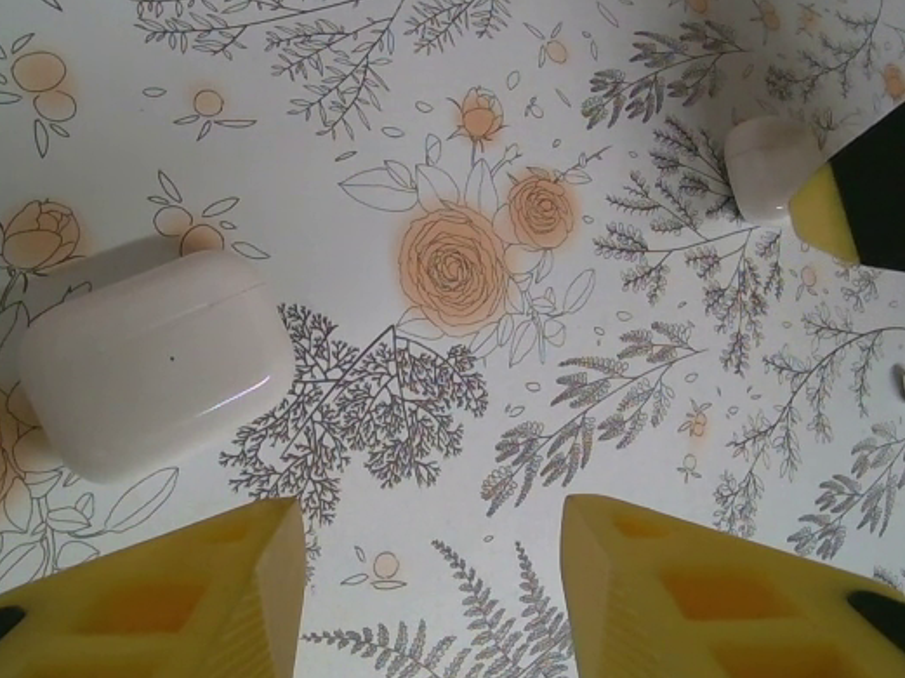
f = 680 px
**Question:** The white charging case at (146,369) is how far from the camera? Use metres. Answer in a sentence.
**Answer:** The estimated depth of the white charging case at (146,369) from the camera is 0.15 m.

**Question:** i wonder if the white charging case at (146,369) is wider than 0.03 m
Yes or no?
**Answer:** Yes

